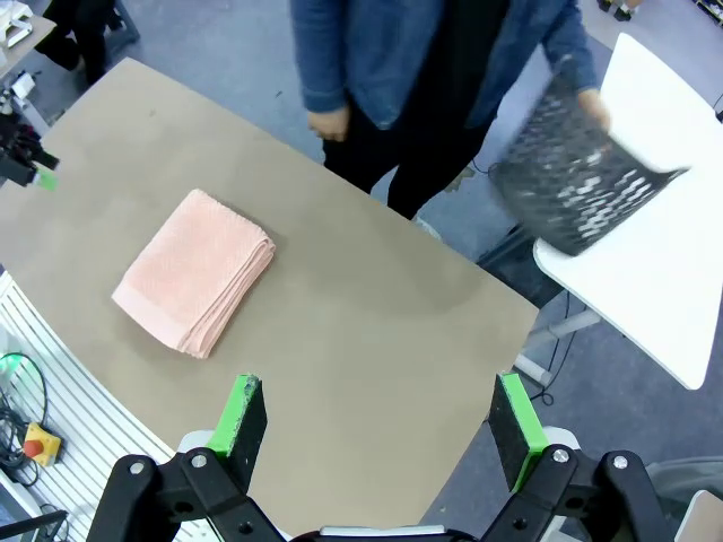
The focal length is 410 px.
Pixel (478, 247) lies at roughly 181 centimeters from the camera.
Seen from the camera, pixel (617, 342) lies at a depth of 169 centimeters.
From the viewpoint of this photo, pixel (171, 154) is 78 centimeters away.
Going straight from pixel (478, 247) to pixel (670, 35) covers 331 centimeters.
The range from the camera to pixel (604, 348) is 167 centimeters.
